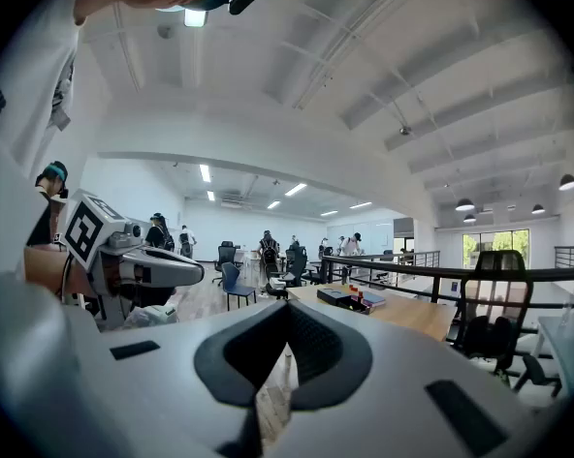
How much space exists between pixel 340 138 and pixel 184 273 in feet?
10.264

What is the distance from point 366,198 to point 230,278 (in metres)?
2.942

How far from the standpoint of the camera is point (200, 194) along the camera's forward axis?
16.063ft

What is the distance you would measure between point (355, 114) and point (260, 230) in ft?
14.872

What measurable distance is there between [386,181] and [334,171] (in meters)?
1.685

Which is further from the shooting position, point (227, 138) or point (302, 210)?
point (302, 210)

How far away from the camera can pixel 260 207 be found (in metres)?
5.472

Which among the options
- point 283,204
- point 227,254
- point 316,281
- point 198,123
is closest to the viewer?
point 198,123

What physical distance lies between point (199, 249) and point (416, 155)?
24.488 ft

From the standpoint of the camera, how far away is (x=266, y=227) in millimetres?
5458

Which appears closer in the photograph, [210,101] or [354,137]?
[210,101]

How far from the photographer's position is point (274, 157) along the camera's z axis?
1.914 m

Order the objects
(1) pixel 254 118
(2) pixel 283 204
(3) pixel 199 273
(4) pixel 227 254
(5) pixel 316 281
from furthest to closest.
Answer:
(2) pixel 283 204, (4) pixel 227 254, (5) pixel 316 281, (1) pixel 254 118, (3) pixel 199 273

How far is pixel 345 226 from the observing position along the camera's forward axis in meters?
5.549

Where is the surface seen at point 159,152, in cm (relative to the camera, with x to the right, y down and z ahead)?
(-156.6, -93.7, 132.9)

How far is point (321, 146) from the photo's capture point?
224.7cm

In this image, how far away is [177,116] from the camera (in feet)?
4.574

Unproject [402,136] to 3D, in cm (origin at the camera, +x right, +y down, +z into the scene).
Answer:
(275.3, -221.6, 255.9)

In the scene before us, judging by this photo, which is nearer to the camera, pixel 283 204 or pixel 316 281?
pixel 316 281

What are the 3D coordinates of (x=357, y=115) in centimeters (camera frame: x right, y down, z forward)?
(136.0, -220.3, 224.0)

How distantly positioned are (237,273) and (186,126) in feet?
7.754

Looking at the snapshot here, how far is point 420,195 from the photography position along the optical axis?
12.669 ft

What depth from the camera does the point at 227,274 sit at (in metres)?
2.103
